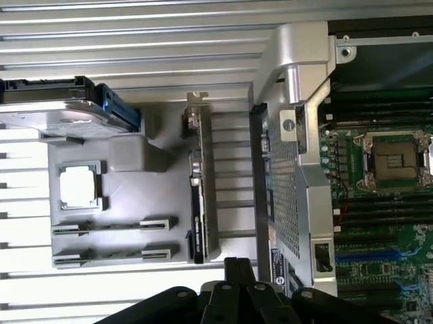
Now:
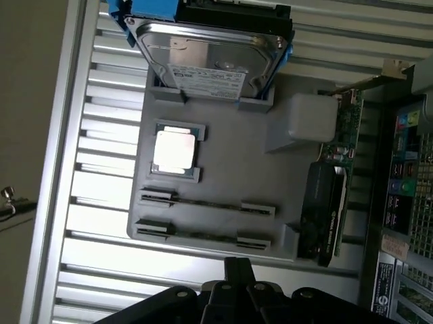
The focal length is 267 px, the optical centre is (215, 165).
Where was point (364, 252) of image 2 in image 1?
[256, 242]
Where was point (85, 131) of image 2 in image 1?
[5, 183]
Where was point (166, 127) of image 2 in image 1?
[67, 169]
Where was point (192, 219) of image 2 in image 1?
[106, 242]
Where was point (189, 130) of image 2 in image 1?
[87, 167]
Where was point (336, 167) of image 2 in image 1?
[193, 179]
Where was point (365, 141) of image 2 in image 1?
[245, 146]
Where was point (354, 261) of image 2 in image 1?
[252, 251]
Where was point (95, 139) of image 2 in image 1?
[14, 188]
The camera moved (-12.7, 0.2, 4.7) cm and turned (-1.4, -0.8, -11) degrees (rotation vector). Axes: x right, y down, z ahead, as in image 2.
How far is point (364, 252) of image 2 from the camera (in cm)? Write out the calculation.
Match in image 1: (256, 242)
Lens distortion: small
Without the rotation = (256, 242) rotated by (1.4, 0.8, 11) degrees = (245, 242)
Shift in x = 245 - 364 = -119 px
Pixels from centre = 245 - 215 = 30 px
Depth = (focal length * move right - pixels from centre * move ahead) / shift = (267 * (-12.7) - 30 * 4.7) / (-119) = (-3390.9 - 141) / (-119) = -3531.9 / (-119) = 29.7 cm
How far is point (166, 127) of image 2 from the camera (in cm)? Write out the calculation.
Match in image 1: (67, 169)
Lens distortion: small
Without the rotation = (67, 169) rotated by (1.4, 0.8, 11) degrees = (74, 135)
Shift in x = 74 - 166 = -92 px
Pixels from centre = 74 - 215 = -141 px
Depth = (focal length * move right - pixels from centre * move ahead) / shift = (267 * (-12.7) - (-141) * 4.7) / (-92) = (-3390.9 - (-662.7)) / (-92) = -2728.2 / (-92) = 29.7 cm
